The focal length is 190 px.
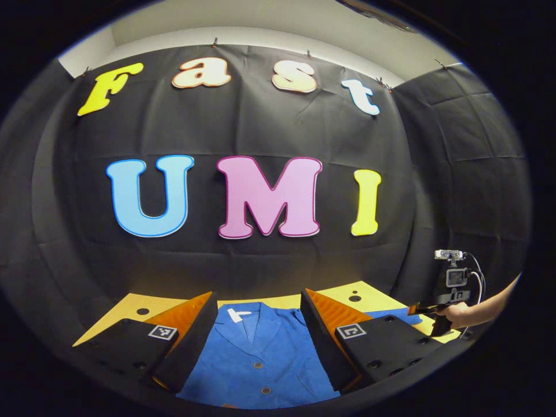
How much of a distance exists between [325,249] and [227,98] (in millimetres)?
698

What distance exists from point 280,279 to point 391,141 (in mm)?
837

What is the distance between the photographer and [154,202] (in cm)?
48.0

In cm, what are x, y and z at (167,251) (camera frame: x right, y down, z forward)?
(-36.1, 16.1, 51.4)

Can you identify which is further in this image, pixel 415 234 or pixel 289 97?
pixel 415 234

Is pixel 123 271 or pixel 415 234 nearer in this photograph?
pixel 123 271

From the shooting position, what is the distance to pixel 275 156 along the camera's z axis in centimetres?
56.6

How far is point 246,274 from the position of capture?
23.70 inches

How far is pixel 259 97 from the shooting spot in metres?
0.523

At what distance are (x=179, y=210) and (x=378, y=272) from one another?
3.001ft

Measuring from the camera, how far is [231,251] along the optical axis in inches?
22.56

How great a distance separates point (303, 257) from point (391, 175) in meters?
0.558

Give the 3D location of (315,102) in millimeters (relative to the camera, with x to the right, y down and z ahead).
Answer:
(152, -451, 581)

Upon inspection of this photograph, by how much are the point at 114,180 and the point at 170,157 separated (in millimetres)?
223

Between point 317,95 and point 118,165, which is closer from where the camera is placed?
point 118,165

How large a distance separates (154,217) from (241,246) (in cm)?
30.1

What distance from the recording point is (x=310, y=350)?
1.069 feet

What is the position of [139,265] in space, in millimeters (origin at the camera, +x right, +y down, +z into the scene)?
(-487, 231, 492)

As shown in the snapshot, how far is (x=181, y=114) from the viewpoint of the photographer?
463 millimetres

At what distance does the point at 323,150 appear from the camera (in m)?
0.608

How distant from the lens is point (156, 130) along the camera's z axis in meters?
0.446
